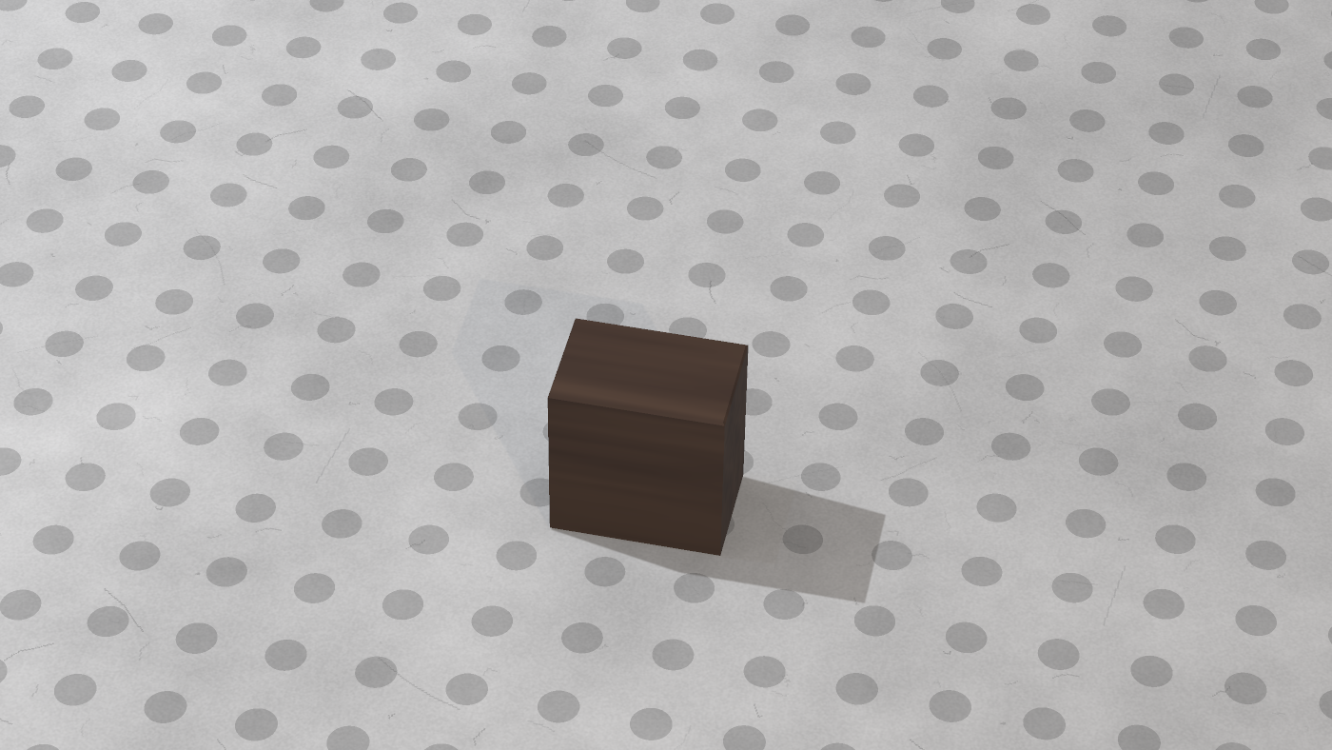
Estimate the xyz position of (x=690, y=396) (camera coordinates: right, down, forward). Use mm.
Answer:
(6, 5, 797)

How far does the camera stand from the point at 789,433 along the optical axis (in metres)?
0.852

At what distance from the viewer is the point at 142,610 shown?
0.806m

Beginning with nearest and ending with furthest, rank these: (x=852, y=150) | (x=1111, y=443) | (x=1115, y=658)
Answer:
1. (x=1115, y=658)
2. (x=1111, y=443)
3. (x=852, y=150)

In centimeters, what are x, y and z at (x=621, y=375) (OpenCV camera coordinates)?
(-1.0, 0.0, 80.2)

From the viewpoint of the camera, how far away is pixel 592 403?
79.5 cm

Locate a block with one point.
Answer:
(647,436)

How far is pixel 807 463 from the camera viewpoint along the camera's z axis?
844mm

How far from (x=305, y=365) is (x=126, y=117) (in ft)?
0.371

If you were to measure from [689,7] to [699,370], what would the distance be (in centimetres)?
20.2

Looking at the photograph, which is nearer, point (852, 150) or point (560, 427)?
point (560, 427)

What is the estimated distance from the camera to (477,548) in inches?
32.36

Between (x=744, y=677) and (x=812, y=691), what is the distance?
0.63 inches

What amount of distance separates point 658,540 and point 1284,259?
7.69 inches

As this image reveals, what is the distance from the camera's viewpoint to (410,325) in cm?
87.9

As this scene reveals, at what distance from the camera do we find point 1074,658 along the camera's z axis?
799mm

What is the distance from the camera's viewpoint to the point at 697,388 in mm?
799
